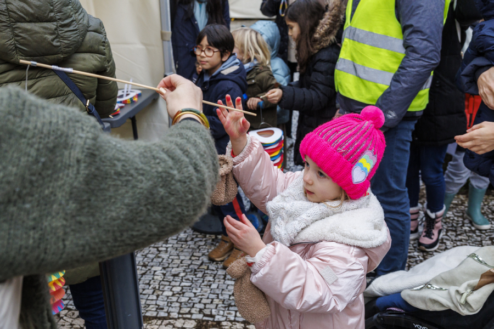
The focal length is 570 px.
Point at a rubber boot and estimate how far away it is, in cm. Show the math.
Position in the image: (476, 208)
Opposite edges: (470, 183), (481, 229)
Size in pixels = √((481 − 470)² + (229 − 183)²) = 47 px
True size ≈ 21.7 cm
Depth = focal length × true size / size in pixels = 570 × 21.7 / 47 = 263.2 cm
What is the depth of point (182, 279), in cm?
217.7
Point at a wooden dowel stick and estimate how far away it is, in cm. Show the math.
Position in the image: (129, 82)
Opposite edges: (18, 61), (256, 115)
Size in pixels = √((256 − 18)² + (115 − 61)²) = 244 px
True size ≈ 49.0 cm
Depth = focal length × true size / size in pixels = 570 × 49.0 / 244 = 114.5 cm
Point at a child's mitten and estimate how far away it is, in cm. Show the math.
Position in the image: (247, 293)
Opposite edges: (234, 261), (259, 321)
Size in pixels = √((259 − 234)² + (321 − 261)²) = 65 px
True size ≈ 14.1 cm
Depth = focal length × true size / size in pixels = 570 × 14.1 / 65 = 123.6 cm
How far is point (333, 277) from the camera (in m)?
1.24
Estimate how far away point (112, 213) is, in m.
0.87
